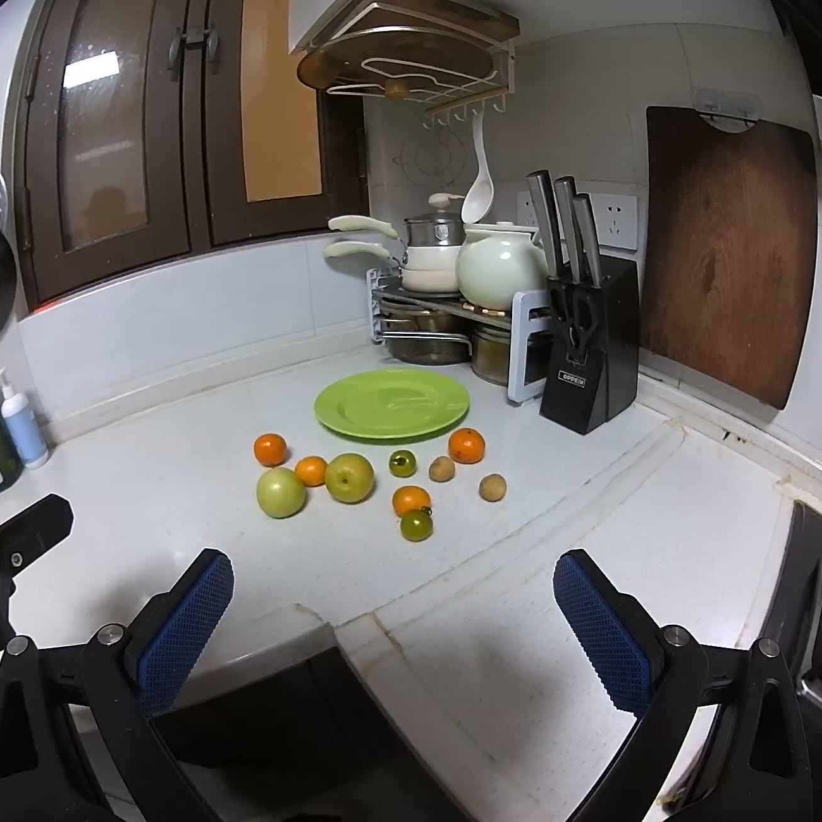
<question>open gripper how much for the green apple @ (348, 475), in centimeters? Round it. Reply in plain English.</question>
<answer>To fit around the green apple @ (348, 475), the fingers should spread 5 cm.</answer>
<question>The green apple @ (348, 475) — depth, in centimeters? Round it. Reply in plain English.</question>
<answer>The green apple @ (348, 475) is at a depth of 37 cm.</answer>
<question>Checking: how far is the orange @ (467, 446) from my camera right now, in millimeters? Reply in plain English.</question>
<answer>The orange @ (467, 446) is at a depth of 427 mm.</answer>
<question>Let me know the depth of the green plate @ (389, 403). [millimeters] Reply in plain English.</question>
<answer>Measured from the camera, the green plate @ (389, 403) is 578 mm away.</answer>
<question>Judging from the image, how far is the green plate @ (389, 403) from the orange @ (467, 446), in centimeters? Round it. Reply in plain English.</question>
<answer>The direct distance between the green plate @ (389, 403) and the orange @ (467, 446) works out to 18 cm.</answer>
